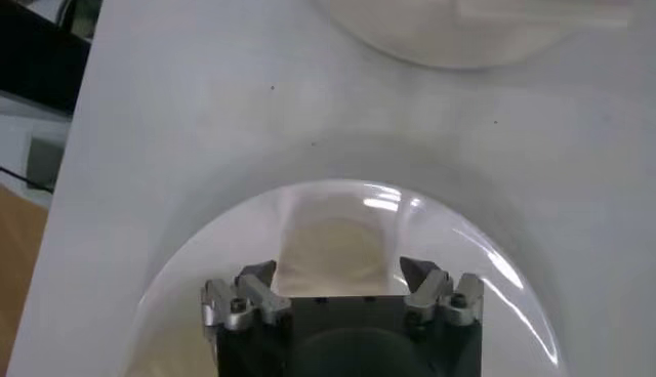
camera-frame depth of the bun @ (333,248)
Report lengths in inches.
9.9 inches.
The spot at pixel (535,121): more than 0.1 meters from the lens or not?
Yes.
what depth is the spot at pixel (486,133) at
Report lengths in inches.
11.2 inches.
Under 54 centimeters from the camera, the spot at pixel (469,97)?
Yes.
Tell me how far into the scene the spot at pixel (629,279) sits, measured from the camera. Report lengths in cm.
26.8 centimeters.
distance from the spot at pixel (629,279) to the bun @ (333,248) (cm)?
24.0 centimeters.
